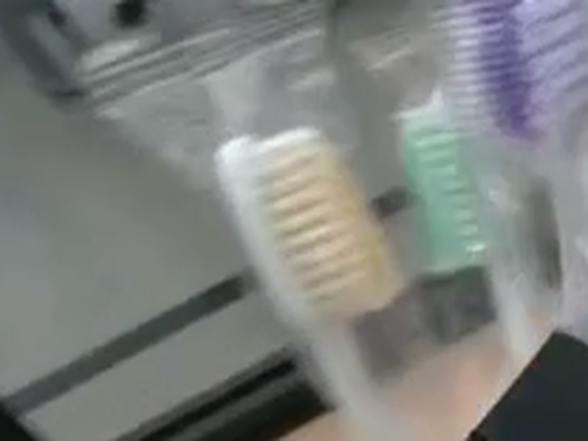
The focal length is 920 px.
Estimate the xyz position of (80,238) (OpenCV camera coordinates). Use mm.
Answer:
(-440, 38, 2123)

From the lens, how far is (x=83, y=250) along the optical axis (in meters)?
2.089

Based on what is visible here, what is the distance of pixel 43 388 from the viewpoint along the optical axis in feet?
5.921

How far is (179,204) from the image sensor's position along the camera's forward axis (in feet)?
6.734

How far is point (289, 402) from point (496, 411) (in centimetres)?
24.6

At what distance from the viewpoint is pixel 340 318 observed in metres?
0.138

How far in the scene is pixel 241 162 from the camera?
131mm

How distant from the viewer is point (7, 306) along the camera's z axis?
6.779 feet

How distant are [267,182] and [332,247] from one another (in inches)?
0.51

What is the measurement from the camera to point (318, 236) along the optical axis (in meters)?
0.132

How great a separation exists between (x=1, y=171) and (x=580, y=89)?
2.534 metres

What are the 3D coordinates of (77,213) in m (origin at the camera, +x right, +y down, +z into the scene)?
(-0.464, -0.018, 2.209)

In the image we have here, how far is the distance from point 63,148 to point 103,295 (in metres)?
0.656

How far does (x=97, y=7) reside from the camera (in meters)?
3.056

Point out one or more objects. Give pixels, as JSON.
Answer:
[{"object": "wrapped purple-bristled toothbrush", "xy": [515, 35]}]
